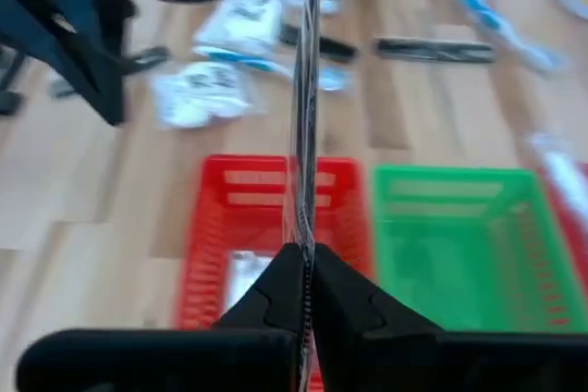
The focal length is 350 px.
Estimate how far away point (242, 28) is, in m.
0.37
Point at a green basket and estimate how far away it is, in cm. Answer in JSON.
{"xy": [475, 267], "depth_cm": 26.3}
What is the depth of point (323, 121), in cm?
33.8
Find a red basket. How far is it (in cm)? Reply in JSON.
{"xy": [239, 213], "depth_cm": 28.5}
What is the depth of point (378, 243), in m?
0.22
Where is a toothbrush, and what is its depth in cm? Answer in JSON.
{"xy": [332, 82], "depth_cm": 35.9}
